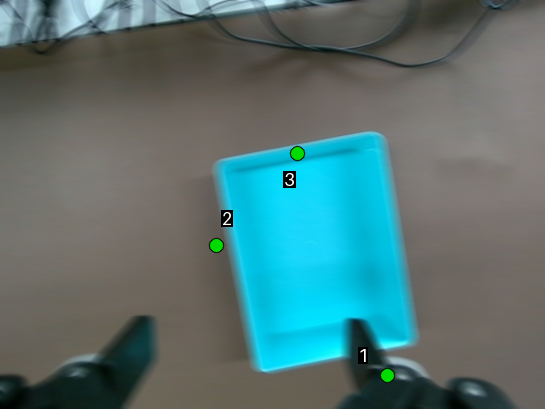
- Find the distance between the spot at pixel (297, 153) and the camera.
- 0.510m.
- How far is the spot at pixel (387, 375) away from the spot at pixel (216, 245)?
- 0.494m.
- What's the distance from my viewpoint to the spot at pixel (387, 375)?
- 0.104m.
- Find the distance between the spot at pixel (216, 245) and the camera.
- 0.578m.
